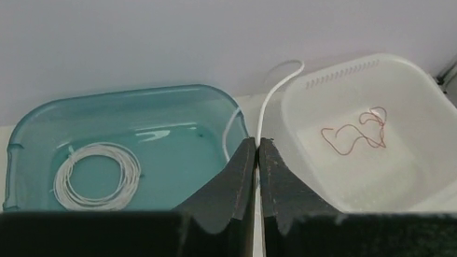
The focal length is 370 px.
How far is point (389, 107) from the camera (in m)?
0.797
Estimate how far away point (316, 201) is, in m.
0.084
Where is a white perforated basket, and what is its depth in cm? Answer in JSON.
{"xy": [369, 132], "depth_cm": 79.0}
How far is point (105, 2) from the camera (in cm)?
49.7
